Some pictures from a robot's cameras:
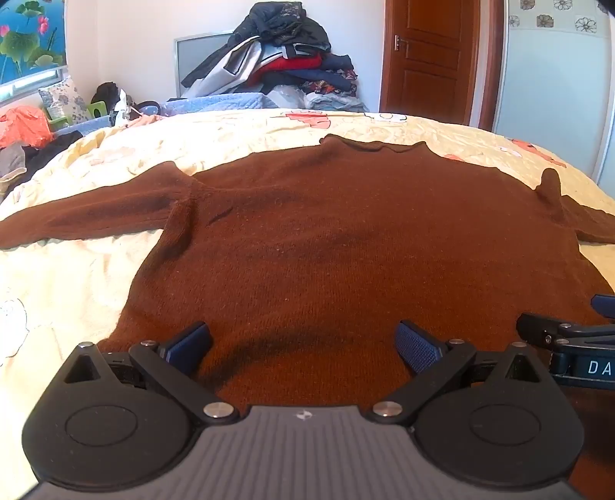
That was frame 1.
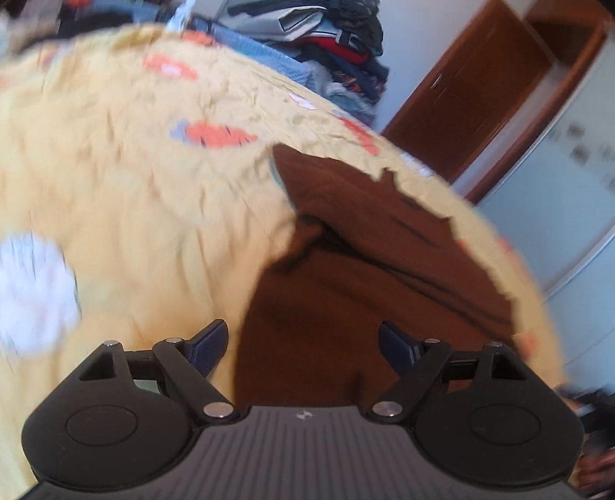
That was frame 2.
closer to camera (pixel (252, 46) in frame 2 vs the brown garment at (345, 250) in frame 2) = the brown garment at (345, 250) in frame 2
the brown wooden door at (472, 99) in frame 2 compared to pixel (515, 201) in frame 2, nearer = pixel (515, 201) in frame 2
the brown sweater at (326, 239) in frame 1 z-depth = 20.3 cm
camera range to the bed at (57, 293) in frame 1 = 16.0 cm
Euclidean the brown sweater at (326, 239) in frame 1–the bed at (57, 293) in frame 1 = 21.4 cm
